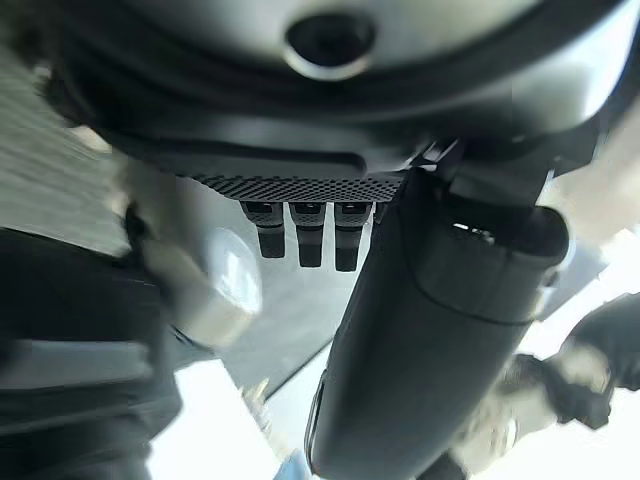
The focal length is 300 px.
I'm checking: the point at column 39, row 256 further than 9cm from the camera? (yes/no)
Yes
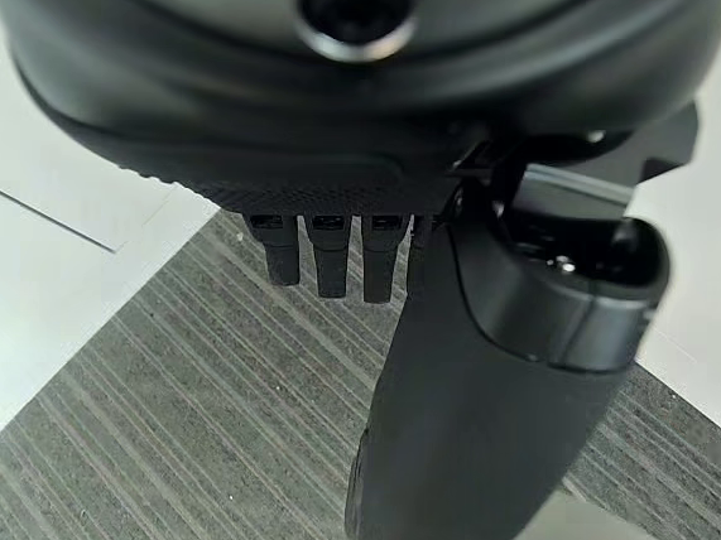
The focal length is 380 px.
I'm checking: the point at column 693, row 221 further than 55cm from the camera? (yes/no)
No
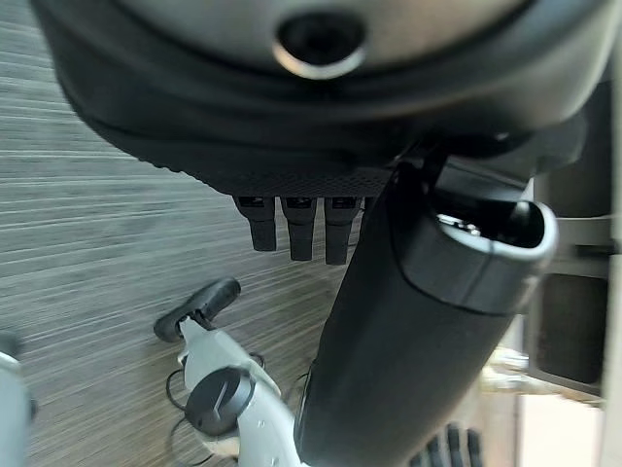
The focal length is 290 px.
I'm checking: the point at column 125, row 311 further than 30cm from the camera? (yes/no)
Yes
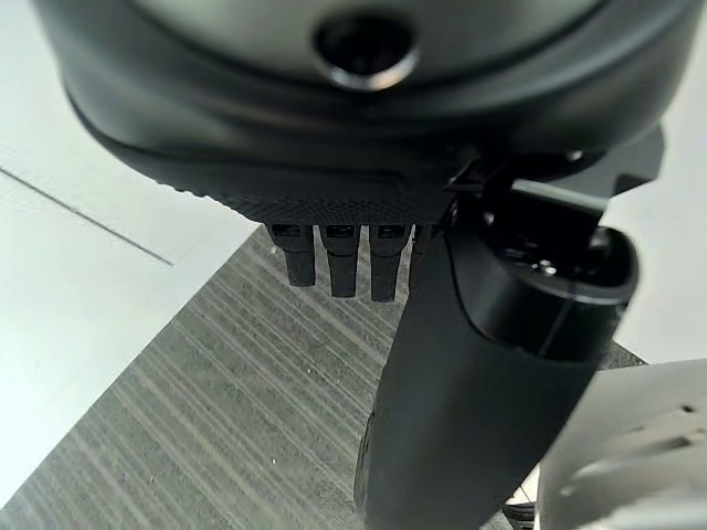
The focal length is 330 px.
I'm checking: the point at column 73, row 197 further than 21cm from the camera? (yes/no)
Yes
